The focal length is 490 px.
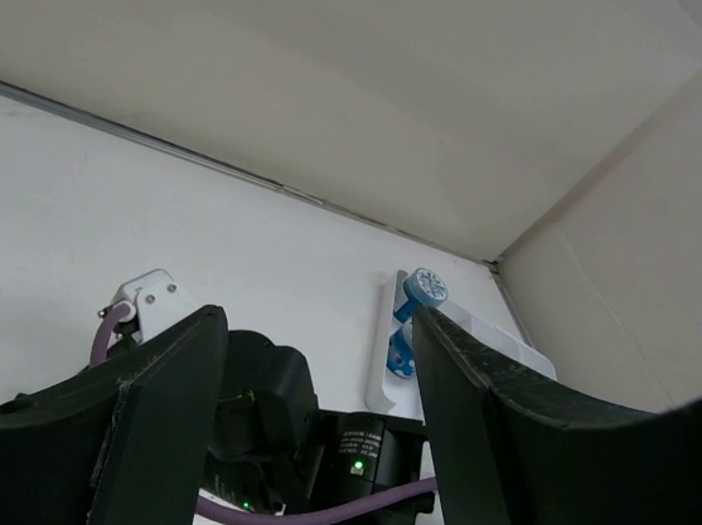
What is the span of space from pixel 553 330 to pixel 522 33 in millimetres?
563

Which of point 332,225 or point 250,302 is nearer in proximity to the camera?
point 250,302

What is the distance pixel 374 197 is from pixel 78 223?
0.512m

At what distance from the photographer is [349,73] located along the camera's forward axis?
0.712 metres

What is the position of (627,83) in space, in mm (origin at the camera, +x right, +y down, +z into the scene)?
(463, -300, 831)

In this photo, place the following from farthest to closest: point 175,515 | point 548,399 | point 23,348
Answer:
1. point 23,348
2. point 175,515
3. point 548,399

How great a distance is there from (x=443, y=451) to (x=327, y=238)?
70.0 centimetres

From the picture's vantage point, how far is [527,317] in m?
1.052

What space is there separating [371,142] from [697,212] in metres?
0.547

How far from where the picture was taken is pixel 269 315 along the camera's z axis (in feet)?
2.025

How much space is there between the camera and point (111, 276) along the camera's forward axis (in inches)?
20.51

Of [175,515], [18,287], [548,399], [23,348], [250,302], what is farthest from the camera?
[250,302]

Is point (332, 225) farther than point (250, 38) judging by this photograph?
Yes

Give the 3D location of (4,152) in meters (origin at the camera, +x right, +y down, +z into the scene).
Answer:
(-0.394, -0.125, 0.543)

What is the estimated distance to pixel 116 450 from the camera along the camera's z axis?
7.5 centimetres

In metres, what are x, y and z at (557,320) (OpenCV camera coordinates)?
(0.412, 0.116, 0.990)

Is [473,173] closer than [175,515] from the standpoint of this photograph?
No

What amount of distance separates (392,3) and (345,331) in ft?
1.455

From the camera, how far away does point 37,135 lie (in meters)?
0.588

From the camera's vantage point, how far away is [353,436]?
308 mm

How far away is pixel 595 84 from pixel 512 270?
1.417 feet

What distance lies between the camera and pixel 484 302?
0.962m

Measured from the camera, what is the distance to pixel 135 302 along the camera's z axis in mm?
312
